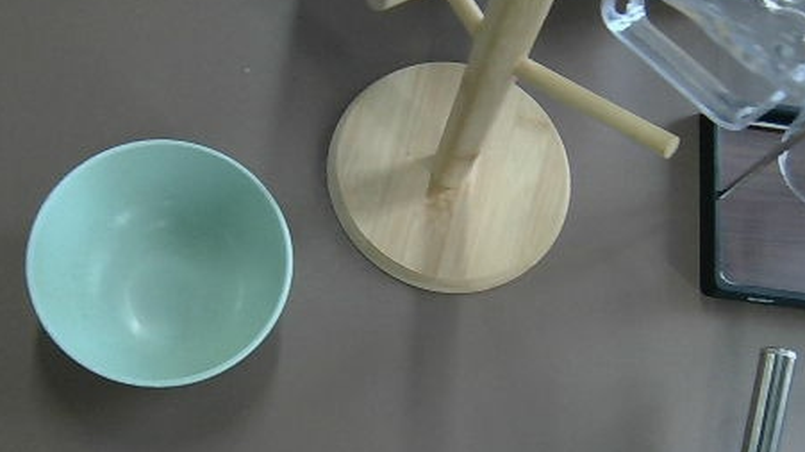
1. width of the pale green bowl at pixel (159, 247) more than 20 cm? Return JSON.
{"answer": false}
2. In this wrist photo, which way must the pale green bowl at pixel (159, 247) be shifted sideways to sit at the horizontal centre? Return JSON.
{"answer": "right"}
